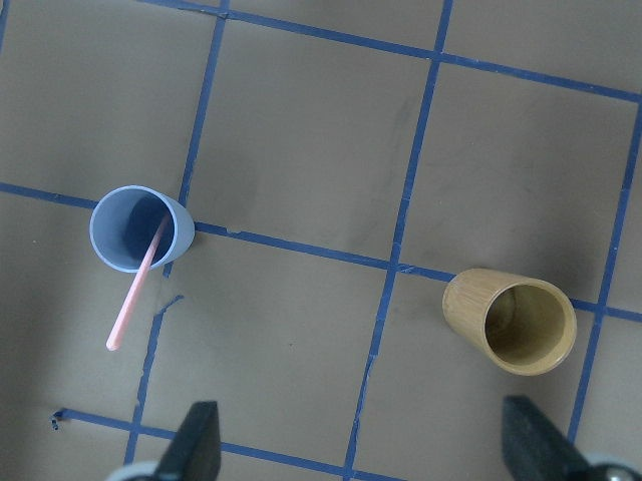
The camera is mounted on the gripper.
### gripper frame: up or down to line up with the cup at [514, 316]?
Down.

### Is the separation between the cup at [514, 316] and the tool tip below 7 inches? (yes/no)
No.

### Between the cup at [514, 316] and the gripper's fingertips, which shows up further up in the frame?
The cup at [514, 316].

